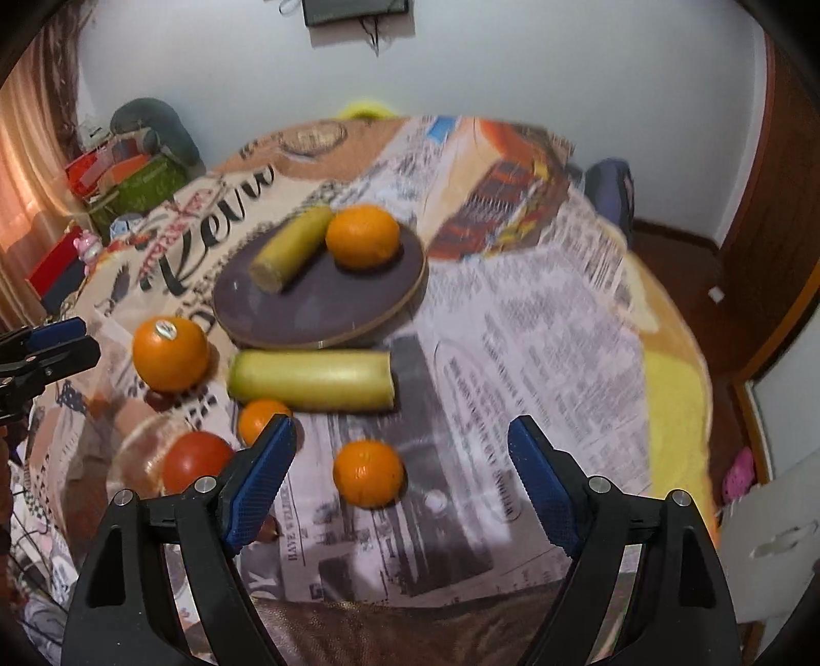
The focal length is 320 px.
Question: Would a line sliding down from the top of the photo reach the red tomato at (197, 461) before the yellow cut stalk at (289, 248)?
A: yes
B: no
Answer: B

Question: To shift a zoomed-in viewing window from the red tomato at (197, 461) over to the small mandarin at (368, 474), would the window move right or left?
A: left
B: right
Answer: B

